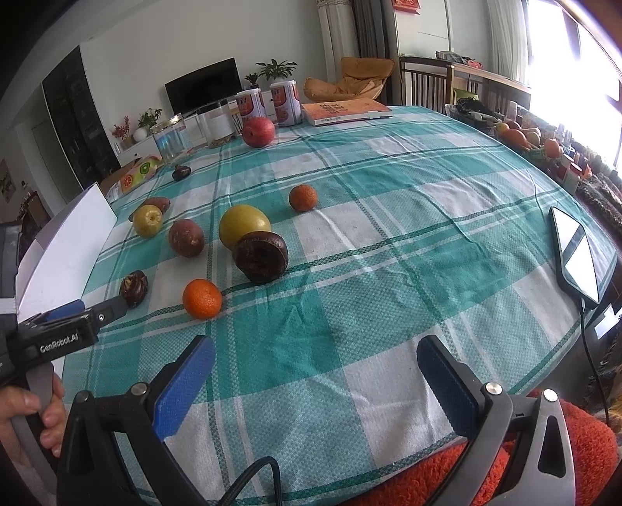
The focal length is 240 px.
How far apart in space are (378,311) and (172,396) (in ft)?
0.478

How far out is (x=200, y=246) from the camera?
22.7 centimetres

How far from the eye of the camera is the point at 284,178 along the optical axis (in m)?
0.325

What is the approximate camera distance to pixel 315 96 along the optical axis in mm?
1590

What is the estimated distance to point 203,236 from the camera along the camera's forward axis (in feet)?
0.757

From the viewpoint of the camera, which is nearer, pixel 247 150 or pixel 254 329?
pixel 254 329

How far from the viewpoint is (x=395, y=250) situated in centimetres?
20.9

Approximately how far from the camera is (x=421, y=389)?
12.8 cm

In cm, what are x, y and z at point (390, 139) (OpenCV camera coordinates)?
(14.0, -23.7, 38.2)

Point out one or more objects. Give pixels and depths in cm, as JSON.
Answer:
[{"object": "orange", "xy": [202, 299], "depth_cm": 17.3}]

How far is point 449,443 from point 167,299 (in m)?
0.266

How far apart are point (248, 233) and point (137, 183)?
50.7cm

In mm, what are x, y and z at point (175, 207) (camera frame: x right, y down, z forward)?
(-224, -97, 331)

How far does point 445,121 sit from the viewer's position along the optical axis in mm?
469

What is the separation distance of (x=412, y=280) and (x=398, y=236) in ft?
0.179

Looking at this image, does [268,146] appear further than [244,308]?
Yes

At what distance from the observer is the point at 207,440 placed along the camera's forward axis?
119mm

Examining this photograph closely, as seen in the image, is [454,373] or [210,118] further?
[210,118]
